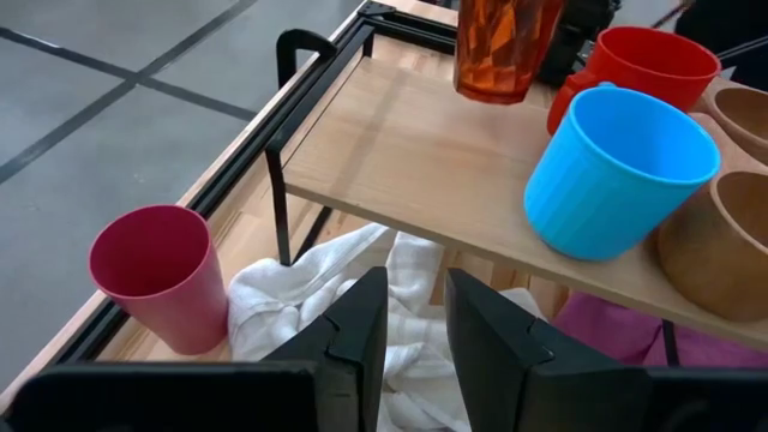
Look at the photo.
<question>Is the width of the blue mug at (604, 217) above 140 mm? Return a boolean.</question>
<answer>False</answer>
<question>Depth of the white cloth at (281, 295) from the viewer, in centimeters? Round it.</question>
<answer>37 cm</answer>
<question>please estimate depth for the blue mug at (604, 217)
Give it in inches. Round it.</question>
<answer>9 in</answer>
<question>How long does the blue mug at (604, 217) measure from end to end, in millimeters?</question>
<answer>116 mm</answer>
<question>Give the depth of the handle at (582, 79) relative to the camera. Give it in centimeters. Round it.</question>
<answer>28 cm</answer>
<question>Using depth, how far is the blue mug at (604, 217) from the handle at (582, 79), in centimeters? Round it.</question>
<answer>11 cm</answer>
